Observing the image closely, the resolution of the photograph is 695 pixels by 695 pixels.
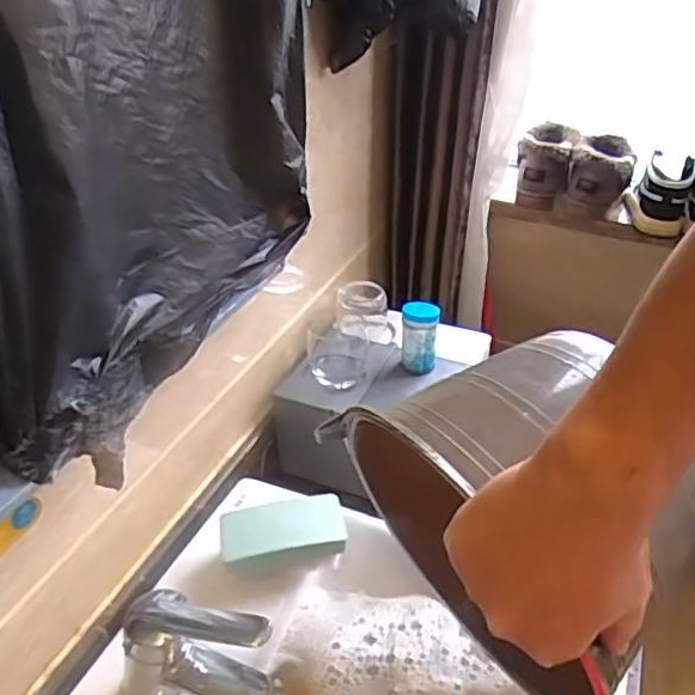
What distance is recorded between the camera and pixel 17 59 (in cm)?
41.8

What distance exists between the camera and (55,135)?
0.453 metres

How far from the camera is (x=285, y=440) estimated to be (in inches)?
34.83

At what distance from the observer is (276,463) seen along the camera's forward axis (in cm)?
91.3

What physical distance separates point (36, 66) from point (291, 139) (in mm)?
281

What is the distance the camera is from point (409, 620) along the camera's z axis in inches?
25.18

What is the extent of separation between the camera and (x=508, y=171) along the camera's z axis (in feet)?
4.113

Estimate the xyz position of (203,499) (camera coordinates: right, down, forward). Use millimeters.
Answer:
(-156, 169, 779)

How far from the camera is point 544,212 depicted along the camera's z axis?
1135 millimetres

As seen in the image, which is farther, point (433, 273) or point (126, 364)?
point (433, 273)

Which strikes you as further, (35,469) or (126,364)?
(126,364)

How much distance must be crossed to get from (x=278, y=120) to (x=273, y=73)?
0.042 m

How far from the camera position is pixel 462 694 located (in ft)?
1.913

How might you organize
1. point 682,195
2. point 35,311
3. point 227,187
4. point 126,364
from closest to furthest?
point 35,311 < point 126,364 < point 227,187 < point 682,195

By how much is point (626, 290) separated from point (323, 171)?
59.9 centimetres

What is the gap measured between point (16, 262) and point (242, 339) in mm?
486

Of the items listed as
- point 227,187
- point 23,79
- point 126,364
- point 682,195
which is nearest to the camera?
point 23,79

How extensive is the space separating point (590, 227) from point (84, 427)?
34.54 inches

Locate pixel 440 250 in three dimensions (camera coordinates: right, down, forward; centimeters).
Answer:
(15.5, -15.8, 107.8)

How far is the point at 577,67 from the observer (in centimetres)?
100.5

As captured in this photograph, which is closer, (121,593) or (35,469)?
(35,469)

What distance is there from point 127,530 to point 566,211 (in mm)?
831

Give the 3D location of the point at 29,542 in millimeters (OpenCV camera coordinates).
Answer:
(-250, 155, 571)
